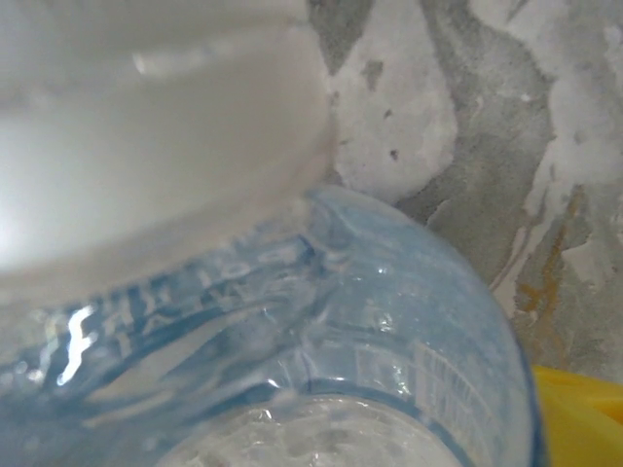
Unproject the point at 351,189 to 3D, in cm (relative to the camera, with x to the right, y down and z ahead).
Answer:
(0.6, -0.7, 6.3)

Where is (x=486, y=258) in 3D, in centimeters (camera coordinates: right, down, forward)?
(3.3, 0.5, 7.1)

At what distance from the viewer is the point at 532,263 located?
0.072m

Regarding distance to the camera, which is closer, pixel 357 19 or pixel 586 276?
pixel 357 19

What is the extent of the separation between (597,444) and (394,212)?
0.049 metres

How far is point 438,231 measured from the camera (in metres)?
0.068

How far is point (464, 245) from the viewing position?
0.070m

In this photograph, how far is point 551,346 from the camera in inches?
3.37

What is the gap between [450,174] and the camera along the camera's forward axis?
0.203 ft

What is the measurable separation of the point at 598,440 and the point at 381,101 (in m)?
0.064

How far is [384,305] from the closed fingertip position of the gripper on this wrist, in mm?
37

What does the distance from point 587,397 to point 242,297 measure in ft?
0.215

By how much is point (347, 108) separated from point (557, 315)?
6.4cm

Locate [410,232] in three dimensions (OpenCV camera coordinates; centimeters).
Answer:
(1.7, 0.0, 6.7)

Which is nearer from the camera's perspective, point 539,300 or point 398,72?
point 398,72

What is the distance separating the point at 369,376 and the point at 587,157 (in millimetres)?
51

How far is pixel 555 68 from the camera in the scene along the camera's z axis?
53 mm

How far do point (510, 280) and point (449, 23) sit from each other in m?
0.049

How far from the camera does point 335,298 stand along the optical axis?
0.067 meters

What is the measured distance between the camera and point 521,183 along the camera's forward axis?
0.063 meters

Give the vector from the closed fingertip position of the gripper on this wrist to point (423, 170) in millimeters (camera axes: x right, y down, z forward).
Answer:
(17, -46, -32)

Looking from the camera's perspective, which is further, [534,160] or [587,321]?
[587,321]

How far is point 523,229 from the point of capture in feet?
0.223
